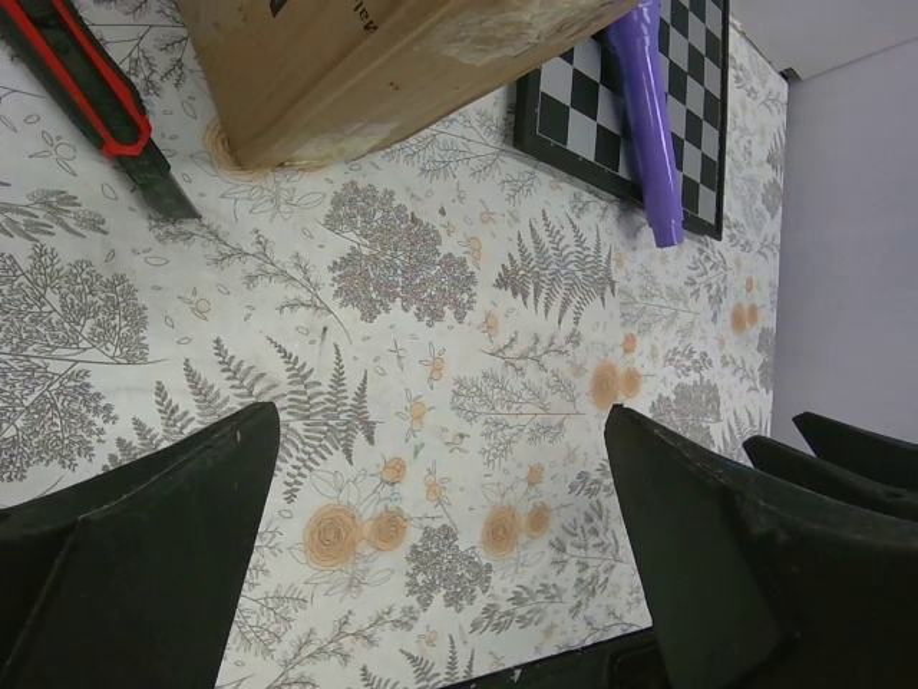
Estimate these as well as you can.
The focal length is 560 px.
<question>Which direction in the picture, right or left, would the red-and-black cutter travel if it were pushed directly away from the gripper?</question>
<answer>Left</answer>
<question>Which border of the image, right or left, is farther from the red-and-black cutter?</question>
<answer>Right</answer>
